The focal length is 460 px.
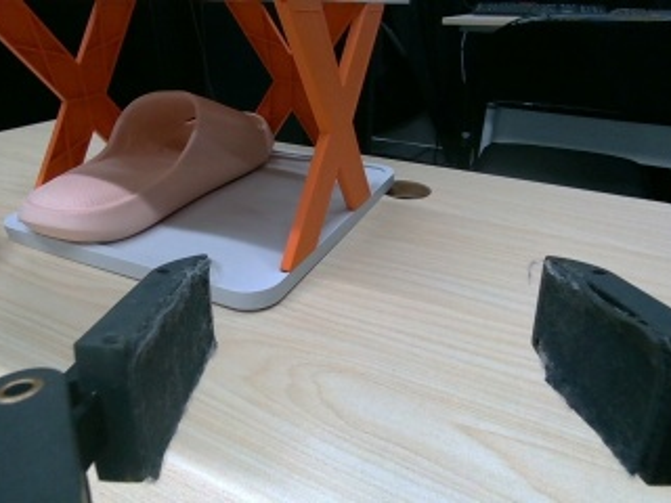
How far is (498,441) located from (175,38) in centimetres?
169.3

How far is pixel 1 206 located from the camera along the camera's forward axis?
1.287 ft

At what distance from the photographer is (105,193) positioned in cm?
31.4

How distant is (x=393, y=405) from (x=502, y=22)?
62.51 inches

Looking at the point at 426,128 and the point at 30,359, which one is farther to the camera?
the point at 426,128

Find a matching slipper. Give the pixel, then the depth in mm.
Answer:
(149, 147), 410 mm

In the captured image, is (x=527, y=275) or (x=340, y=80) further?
(x=527, y=275)

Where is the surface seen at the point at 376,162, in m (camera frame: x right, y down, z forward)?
(0.045, -0.099, 0.507)

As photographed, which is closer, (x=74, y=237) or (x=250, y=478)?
(x=250, y=478)

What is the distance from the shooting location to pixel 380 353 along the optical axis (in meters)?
0.24

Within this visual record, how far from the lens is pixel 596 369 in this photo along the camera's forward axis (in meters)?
0.08

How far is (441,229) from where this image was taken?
1.207 ft

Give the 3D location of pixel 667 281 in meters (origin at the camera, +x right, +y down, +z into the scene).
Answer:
(0.224, 0.020, 0.306)

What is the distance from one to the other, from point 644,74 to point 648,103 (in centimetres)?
6.7

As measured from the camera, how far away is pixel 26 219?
0.30m

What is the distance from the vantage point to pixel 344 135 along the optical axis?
0.31 m

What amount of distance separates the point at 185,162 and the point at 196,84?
4.841 feet

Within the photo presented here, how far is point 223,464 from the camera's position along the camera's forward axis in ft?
0.59
